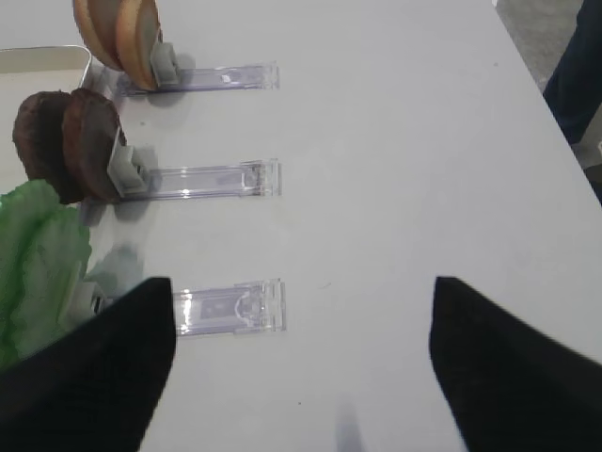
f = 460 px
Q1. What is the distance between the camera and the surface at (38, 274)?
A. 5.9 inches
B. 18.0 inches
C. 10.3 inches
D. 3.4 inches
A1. C

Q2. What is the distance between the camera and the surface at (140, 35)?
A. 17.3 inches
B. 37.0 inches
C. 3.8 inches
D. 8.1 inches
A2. A

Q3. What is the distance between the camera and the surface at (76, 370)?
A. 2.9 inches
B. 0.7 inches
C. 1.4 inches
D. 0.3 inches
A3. A

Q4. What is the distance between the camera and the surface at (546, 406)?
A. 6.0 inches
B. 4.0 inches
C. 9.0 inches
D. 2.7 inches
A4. D

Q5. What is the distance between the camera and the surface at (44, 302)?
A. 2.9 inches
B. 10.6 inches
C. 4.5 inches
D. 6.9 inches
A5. B

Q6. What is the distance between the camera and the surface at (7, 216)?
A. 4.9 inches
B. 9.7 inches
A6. B

